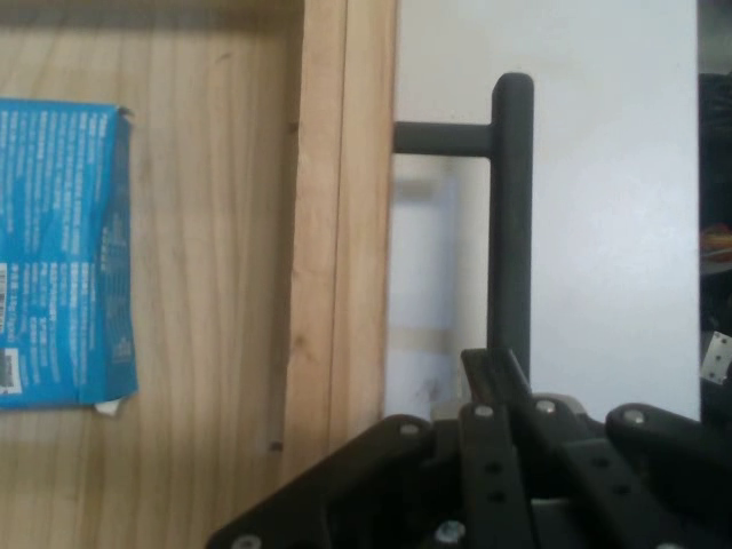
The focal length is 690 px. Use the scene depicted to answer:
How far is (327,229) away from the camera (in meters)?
0.230

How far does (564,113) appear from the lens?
0.344 metres

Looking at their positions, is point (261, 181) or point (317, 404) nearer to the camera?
point (317, 404)

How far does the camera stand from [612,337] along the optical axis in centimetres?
33.3

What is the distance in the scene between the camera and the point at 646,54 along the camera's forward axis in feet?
1.137

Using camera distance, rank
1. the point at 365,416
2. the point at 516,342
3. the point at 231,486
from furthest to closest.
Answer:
the point at 231,486 > the point at 516,342 > the point at 365,416

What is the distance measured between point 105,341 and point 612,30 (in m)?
0.280

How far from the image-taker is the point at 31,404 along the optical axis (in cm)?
27.9

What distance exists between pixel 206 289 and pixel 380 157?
128 millimetres

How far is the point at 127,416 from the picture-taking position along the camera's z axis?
12.45 inches

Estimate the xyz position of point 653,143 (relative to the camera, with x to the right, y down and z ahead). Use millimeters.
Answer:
(141, -64, 342)

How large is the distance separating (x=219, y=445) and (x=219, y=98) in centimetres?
16.2

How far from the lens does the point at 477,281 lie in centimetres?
33.9

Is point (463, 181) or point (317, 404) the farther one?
point (463, 181)

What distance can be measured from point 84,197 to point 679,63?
0.939 ft

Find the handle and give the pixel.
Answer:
(511, 219)

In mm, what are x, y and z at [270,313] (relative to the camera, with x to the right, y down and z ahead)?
(-45, 19, 320)

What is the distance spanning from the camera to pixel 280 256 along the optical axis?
0.322 meters
